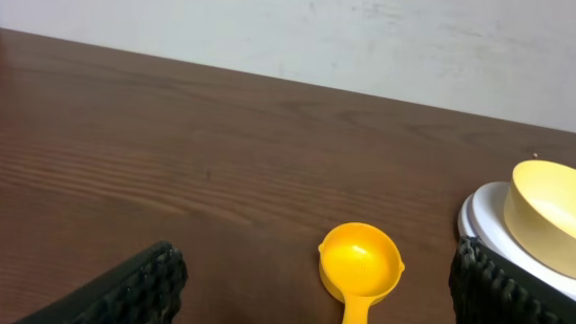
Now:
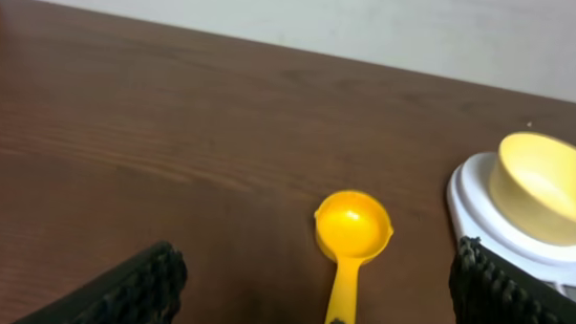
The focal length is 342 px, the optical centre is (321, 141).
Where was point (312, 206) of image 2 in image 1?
[315, 239]
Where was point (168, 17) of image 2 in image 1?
[169, 51]
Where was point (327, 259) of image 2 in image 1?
[334, 298]
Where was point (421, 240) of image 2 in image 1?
[433, 277]
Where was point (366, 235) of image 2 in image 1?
[375, 271]
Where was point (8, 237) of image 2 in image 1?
out of view
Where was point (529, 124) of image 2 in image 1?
[535, 154]
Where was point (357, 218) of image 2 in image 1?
[364, 253]
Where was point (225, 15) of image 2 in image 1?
[226, 48]
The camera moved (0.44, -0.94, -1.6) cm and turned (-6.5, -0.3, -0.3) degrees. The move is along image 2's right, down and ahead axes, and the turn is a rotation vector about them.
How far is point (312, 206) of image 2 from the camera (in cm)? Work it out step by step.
In image 1: (315, 239)
Lens distortion: small
With the camera's turn undone = (315, 239) rotated by (6.5, 0.3, 0.3) degrees = (317, 198)
Disparity in y = 198 - 206 = -8 px, too small to triangulate
Depth by eye ~ 33.6 cm
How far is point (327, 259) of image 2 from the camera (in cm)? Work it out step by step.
In image 1: (334, 298)
Lens distortion: small
With the camera's turn undone = (334, 298) rotated by (6.5, 0.3, 0.3) degrees = (335, 253)
Disparity in x = 335 - 327 = 8 px, too small to triangulate
Depth by eye ~ 29.3 cm
